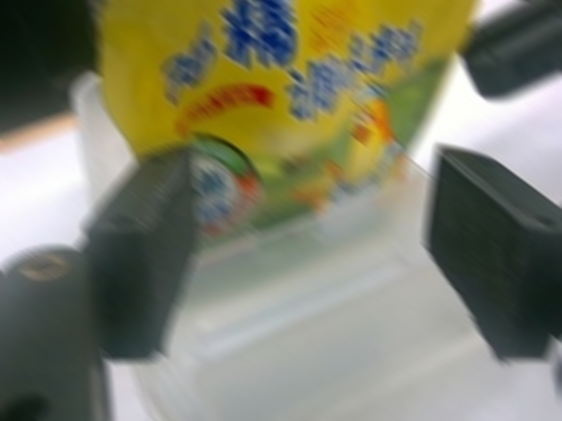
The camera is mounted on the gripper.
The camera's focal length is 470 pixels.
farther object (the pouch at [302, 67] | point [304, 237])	Point [304, 237]
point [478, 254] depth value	9 cm
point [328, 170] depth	18 cm
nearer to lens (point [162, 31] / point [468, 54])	Point [162, 31]
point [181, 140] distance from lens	15 cm
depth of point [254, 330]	24 cm
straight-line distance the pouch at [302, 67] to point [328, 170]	5 cm
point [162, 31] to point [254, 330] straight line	16 cm
